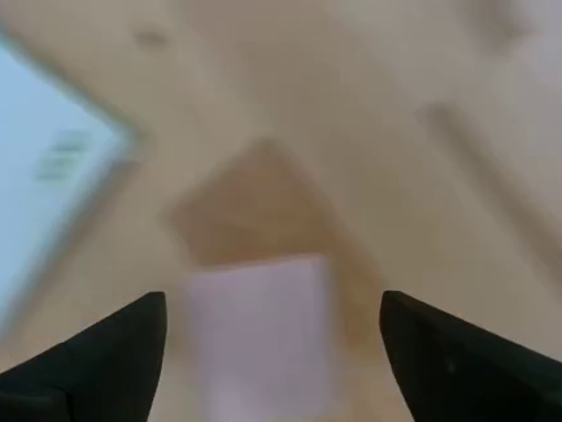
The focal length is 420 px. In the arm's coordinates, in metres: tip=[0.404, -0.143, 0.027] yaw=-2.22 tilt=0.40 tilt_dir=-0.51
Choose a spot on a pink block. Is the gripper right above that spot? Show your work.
Pink block: pixel (262, 340)
Spot straight below the gripper: (275, 299)
Error right in the picture ≈ -0.005 m
Error up in the picture ≈ -0.014 m
Picture right, in the arm's axes = (cos(yaw), sin(yaw)) = (cos(-2.22), sin(-2.22)) = (-0.605, -0.797)
Picture up, in the arm's axes = (-sin(yaw), cos(yaw)) = (0.797, -0.605)
Move = error right × picture right + error up × picture up = -0.005 × (-0.605, -0.797) + (-0.014) × (0.797, -0.605) = (-0.008, 0.012) m
New position = tip + move = (0.404, -0.143) + (-0.008, 0.012) = (0.396, -0.131) m
Length of the move = √((-0.008)² + 0.012²) = 0.014 m
Lined up (within 0.02 m)? 0.014 < 0.02, so yes
